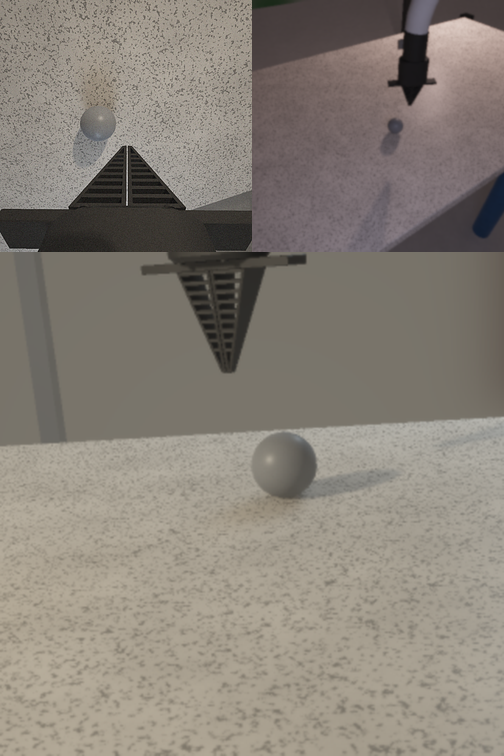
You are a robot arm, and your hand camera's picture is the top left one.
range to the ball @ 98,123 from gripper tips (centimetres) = 5.2
